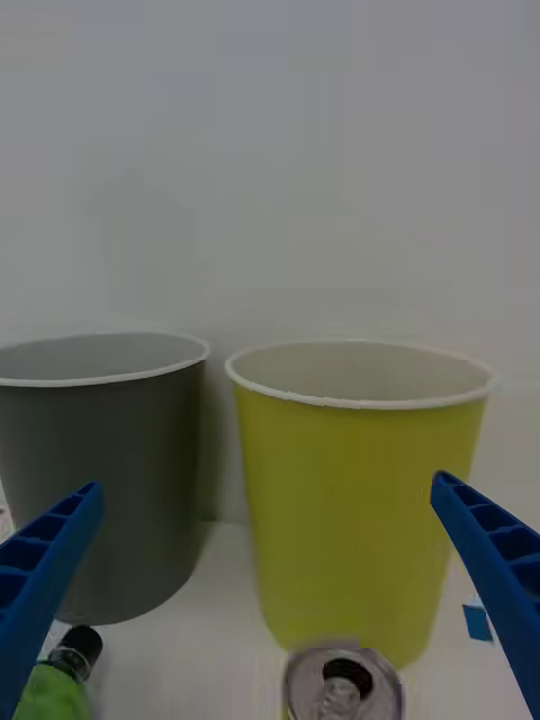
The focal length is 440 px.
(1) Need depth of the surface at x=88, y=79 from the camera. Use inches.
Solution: 17.1 inches
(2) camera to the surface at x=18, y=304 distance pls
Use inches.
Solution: 20.1 inches
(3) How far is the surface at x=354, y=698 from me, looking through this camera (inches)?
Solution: 7.4 inches
